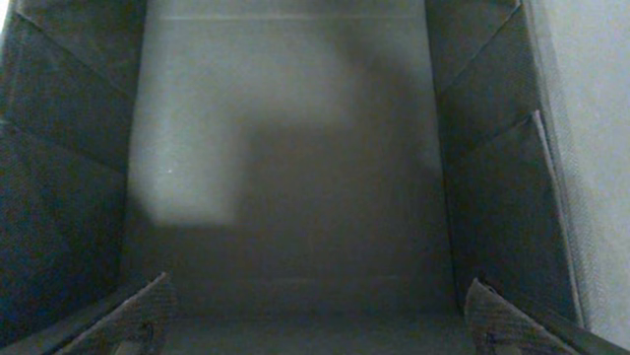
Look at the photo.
i need the depth for the spot at x=80, y=333
I need it in cm. Roughly is fine. Reply in plain English.
In camera coordinates, the spot at x=80, y=333 has a depth of 6 centimetres.
Please tell me whether the spot at x=514, y=42 or the spot at x=432, y=58 is farther from the camera. Reply in plain English.
Of the pair the spot at x=514, y=42 and the spot at x=432, y=58, the one farther out is the spot at x=432, y=58.
The spot at x=324, y=114 to the spot at x=432, y=58, how far? I need it in cm. Roughly is fine. Reply in plain English.
In the real scene, the spot at x=324, y=114 and the spot at x=432, y=58 are separated by 8 centimetres, point to point.
How far back from the lens is the spot at x=270, y=313? I need it in cm. Roughly is fine. Reply in plain English.
The spot at x=270, y=313 has a depth from the camera of 16 centimetres.
Does the spot at x=122, y=135 sit beyond the 38 centimetres mark from the camera? Return a boolean.
False
Is the spot at x=114, y=86 nearer than 8.1 centimetres to the camera or not? Return a boolean.
False
How much distance separates the camera from the spot at x=324, y=114? I need it in cm. Roughly is fine. Reply in plain English.
Looking through the camera, the spot at x=324, y=114 is about 19 centimetres away.
